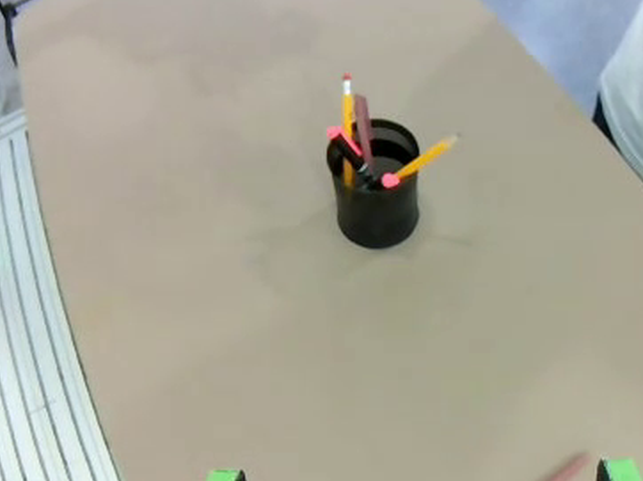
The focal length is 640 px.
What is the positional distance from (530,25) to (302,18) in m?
1.582

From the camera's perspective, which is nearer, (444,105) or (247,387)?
(247,387)

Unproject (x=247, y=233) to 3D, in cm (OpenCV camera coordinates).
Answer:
(-7.5, -0.8, 65.6)

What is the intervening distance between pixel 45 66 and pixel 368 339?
612mm

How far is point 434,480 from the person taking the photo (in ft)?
1.668

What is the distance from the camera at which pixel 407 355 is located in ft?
1.865

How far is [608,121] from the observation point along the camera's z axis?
823mm

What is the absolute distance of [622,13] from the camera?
213.1cm

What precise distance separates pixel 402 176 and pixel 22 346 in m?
0.551

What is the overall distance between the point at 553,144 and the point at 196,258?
15.65 inches

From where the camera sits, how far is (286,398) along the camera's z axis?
56.3cm

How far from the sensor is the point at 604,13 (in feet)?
7.006

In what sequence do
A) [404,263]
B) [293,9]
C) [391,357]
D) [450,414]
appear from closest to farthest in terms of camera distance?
[450,414] < [391,357] < [404,263] < [293,9]

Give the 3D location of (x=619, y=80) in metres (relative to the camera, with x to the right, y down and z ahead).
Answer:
(0.391, -0.223, 0.785)

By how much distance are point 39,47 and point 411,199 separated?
2.054ft

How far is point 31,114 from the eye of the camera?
79.5 cm

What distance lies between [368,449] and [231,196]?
0.304 meters

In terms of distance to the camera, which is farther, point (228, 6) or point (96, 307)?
point (228, 6)

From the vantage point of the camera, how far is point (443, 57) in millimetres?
751

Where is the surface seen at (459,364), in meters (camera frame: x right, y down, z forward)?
(0.122, 0.110, 0.558)

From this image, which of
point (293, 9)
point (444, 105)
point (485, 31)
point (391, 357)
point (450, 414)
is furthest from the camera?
point (293, 9)

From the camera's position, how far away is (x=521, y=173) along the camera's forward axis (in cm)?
65.4

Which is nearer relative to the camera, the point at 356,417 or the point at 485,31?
the point at 356,417
